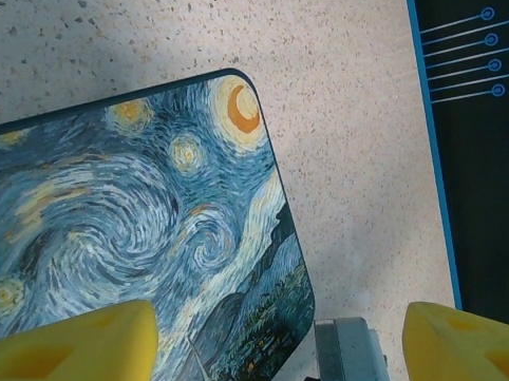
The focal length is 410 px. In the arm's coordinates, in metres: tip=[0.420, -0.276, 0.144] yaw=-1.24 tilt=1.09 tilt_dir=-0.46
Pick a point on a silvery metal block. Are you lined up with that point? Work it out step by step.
Silvery metal block: at (350, 373)
Spot straight below the gripper: (31, 289)
Offset right in the picture ~ 0.076 m
Offset up in the picture ~ -0.029 m
Picture right, in the arm's axes = (cos(yaw), sin(yaw)) = (cos(-1.24), sin(-1.24)) = (0.325, -0.946)
Picture up, in the arm's axes = (-sin(yaw), cos(yaw)) = (0.946, 0.325)
Move = offset right * picture right + offset up * picture up = 0.076 * (0.325, -0.946) + (-0.029) * (0.946, 0.325) = (-0.003, -0.081) m
New position = tip + move = (0.420, -0.276) + (-0.003, -0.081) = (0.417, -0.357) m
Length of the move = sqrt((-0.003)**2 + (-0.081)**2) = 0.081 m
Lined up (within 0.02 m)? 0.081 >= 0.02, so no
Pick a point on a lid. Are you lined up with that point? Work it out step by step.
Lid: at (115, 225)
Spot straight below the gripper: (31, 289)
Offset right in the picture ~ -0.009 m (measured parallel to the ground, though from here the point appears right of the landing spot)
Offset up in the picture ~ 0.024 m
Picture right, in the arm's axes = (cos(yaw), sin(yaw)) = (cos(-1.24), sin(-1.24)) = (0.325, -0.946)
Picture up, in the arm's axes = (-sin(yaw), cos(yaw)) = (0.946, 0.325)
Move = offset right * picture right + offset up * picture up = -0.009 * (0.325, -0.946) + 0.024 * (0.946, 0.325) = (0.020, 0.016) m
New position = tip + move = (0.420, -0.276) + (0.020, 0.016) = (0.440, -0.260) m
Length of the move = sqrt(0.020**2 + 0.016**2) = 0.026 m
Lined up (within 0.02 m)? 0.026 >= 0.02, so no
